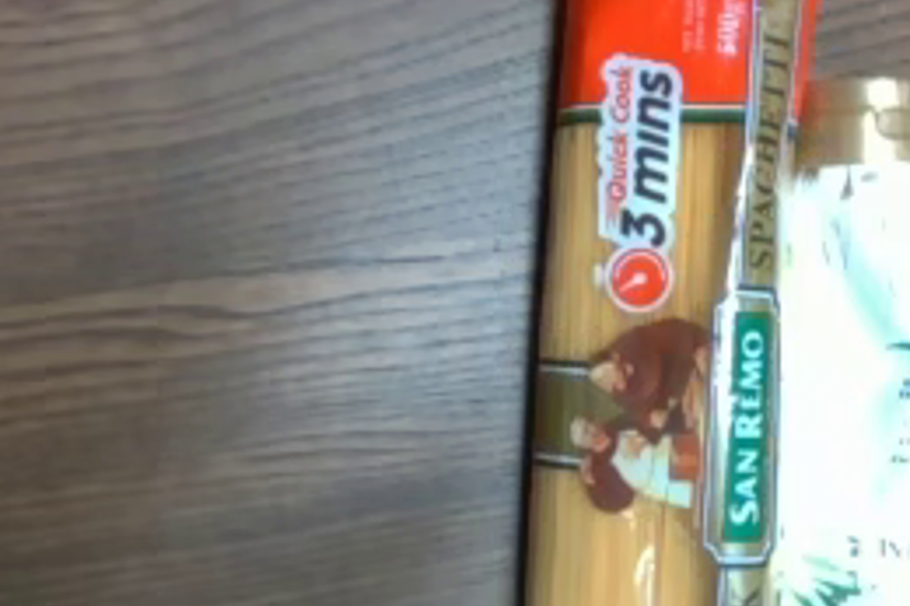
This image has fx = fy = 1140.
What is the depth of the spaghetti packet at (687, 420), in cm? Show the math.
Real size ~ 7.2 cm
Endpoints: (538, 408), (775, 427)
Apparent size = sqrt((775 - 538)**2 + (427 - 408)**2) = 238 px
Depth = focal length * real size / apparent size = 1140 * 7.2 / 238 = 34.5 cm
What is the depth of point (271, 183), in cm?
34.6
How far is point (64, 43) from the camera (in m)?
0.332
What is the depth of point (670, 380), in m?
0.336
